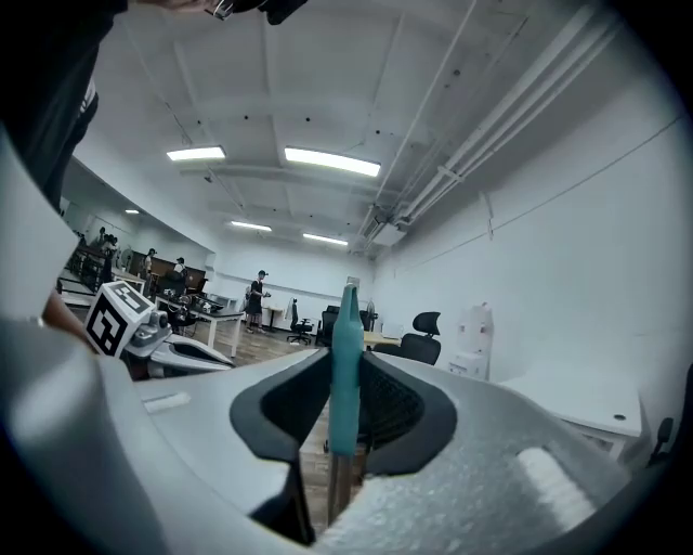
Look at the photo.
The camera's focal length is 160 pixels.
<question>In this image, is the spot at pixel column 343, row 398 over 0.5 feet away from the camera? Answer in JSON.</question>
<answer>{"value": false}</answer>
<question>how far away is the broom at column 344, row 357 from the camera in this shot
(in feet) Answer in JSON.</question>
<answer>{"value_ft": 0.3}</answer>
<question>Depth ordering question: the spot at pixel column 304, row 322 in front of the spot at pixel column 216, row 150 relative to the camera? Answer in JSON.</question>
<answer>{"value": false}</answer>
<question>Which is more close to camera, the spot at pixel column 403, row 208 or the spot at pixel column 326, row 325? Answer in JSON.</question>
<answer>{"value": "spot at pixel column 403, row 208"}</answer>
